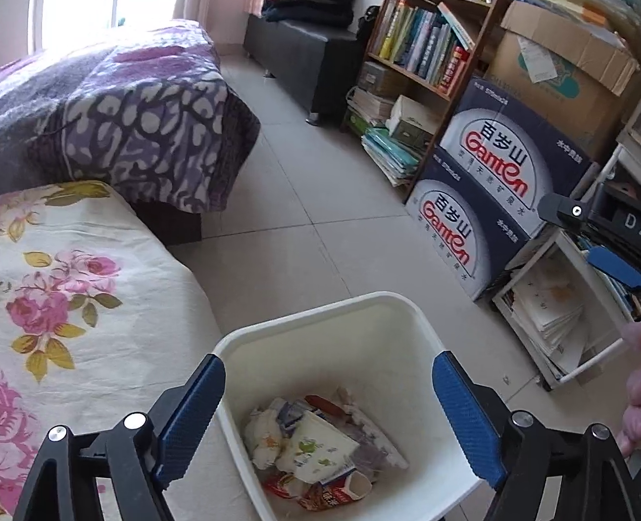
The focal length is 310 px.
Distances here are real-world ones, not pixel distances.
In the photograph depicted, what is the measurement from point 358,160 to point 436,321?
26.24 inches

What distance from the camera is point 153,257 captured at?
0.301 meters

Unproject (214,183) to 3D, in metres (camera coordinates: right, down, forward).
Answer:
(-0.185, -0.136, 0.500)

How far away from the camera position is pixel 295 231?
2.453 feet

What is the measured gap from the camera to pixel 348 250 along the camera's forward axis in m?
0.744

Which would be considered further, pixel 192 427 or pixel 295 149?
pixel 295 149

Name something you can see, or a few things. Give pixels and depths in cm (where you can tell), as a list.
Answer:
- white bin (286,337): 28.2 cm
- flowered cushion (38,307)
- trash (316,451): 32.3 cm
- tiled floor (296,188): 86.6 cm

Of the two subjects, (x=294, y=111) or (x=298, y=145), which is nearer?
(x=298, y=145)

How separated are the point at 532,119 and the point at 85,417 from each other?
2.759 ft

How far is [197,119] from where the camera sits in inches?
16.39

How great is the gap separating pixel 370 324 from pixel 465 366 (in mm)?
406

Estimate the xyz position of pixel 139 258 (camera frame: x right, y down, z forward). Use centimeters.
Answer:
(-20.2, -0.5, 30.0)

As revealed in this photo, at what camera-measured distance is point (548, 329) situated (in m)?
0.578

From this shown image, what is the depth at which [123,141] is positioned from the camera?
0.378 metres

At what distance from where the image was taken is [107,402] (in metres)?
0.182

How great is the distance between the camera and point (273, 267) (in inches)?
25.78

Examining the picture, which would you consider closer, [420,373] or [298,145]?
[420,373]

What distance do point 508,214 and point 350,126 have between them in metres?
0.764
